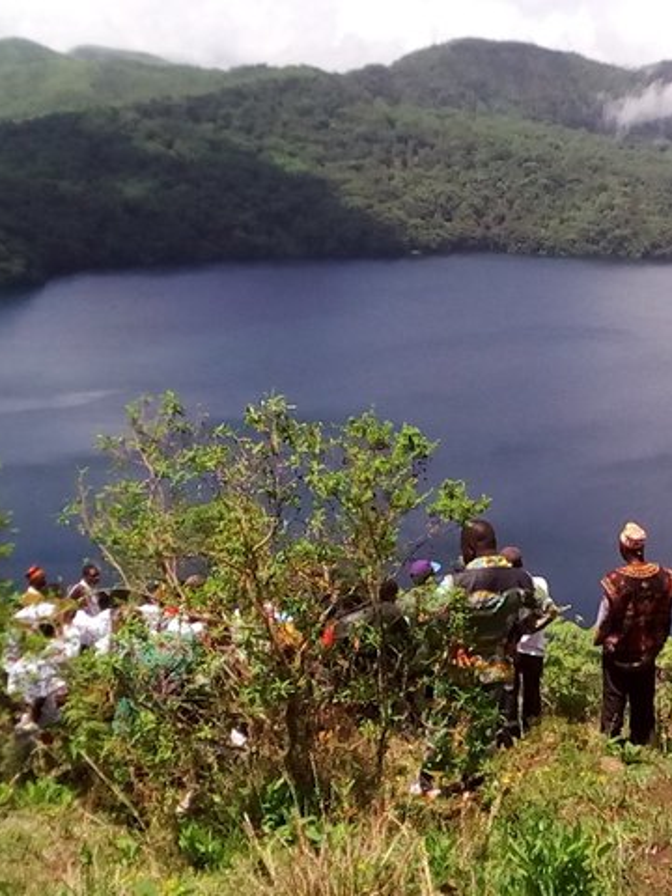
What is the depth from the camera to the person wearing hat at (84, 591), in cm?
592.2
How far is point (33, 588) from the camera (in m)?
6.141
